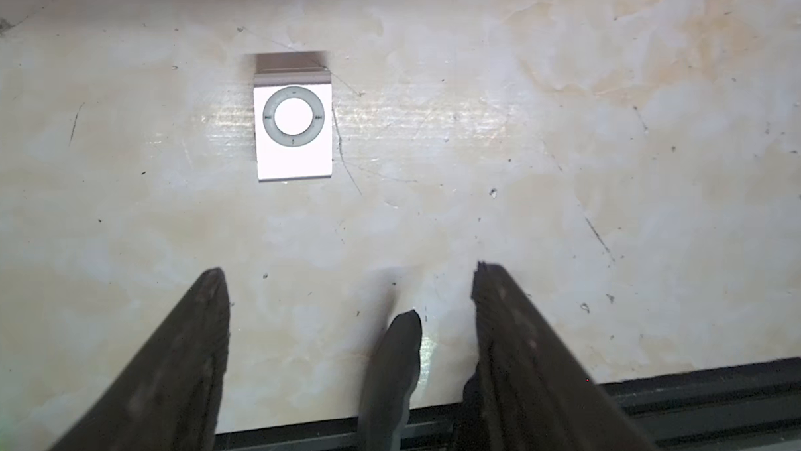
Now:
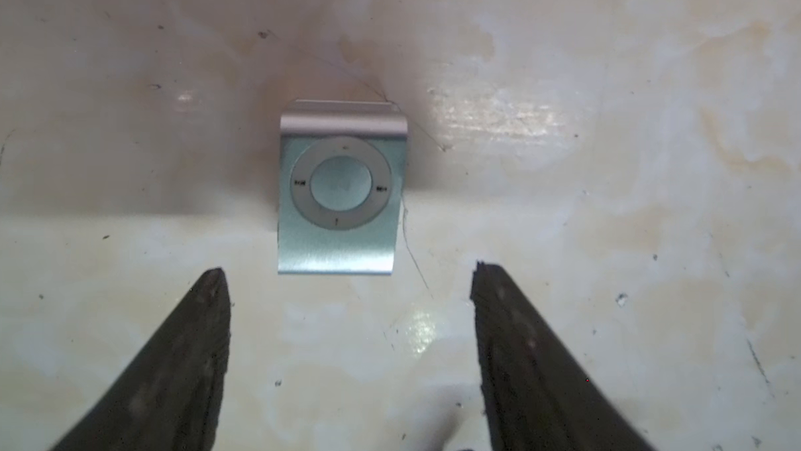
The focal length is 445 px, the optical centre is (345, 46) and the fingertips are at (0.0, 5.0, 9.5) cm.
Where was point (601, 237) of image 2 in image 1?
[471, 148]
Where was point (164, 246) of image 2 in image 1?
[183, 177]
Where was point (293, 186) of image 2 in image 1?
[263, 119]
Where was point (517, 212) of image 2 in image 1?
[413, 134]
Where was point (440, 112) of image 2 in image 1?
[354, 70]
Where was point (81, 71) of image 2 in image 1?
[127, 61]
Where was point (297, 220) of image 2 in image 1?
[268, 142]
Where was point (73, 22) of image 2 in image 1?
[122, 30]
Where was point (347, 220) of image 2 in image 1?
[299, 140]
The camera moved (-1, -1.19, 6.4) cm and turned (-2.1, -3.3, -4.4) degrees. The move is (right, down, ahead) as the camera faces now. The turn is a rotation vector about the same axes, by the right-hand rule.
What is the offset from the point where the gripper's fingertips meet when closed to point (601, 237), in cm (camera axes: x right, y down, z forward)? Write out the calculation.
Match in image 1: (471, 148)
Lens distortion: small
Corrected for the turn = (471, 148) rotated by (2.1, 3.3, 4.4) degrees = (490, 143)
Parallax in x = 490 - 601 = -111 px
Pixels from centre = 490 - 345 = 145 px
Depth = (focal length · move right - pixels from centre · move ahead) / parallax = (445 · (-1) - 145 · 6.4) / (-111) = (-445 - 928) / (-111) = -1373 / (-111) = 12.4 cm
Right of the camera ≈ 7.2 cm
Down from the camera ≈ 5.0 cm
From the fingertips = (right, down, depth) - fingertips = (7.2, 5.0, 12.4) - (0.0, 5.0, 9.5) = (7.2, 0.0, 2.9) cm
Would the fingertips close on that exact spot? no
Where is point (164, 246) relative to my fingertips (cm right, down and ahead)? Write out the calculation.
Match in image 1: (183, 177)
Lens distortion: small
Corrected for the turn = (183, 177) rotated by (2.1, 3.3, 4.4) degrees = (204, 146)
Parallax in y = 146 - 246 = -100 px
Pixels from centre = 146 - 46 = 100 px
Depth = (focal length · move down - pixels from centre · move ahead) / parallax = (445 · (-1.19) - 100 · 6.4) / (-100) = (-529.55 - 640) / (-100) = -1169.55 / (-100) = 11.7 cm
Right of the camera ≈ -4.8 cm
Down from the camera ≈ 4.9 cm
From the fingertips = (right, down, depth) - fingertips = (-4.8, 4.9, 11.7) - (0.0, 5.0, 9.5) = (-4.8, -0.1, 2.2) cm
Would the fingertips close on that exact spot? no
